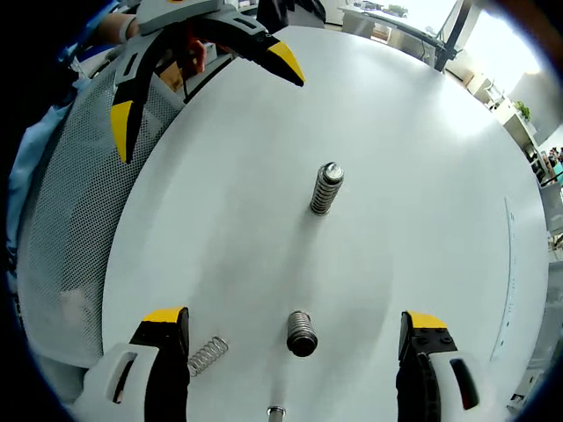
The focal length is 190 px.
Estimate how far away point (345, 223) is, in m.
0.154
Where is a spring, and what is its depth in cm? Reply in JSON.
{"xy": [331, 173], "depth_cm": 10.2}
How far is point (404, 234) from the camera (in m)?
0.151
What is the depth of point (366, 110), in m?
0.194
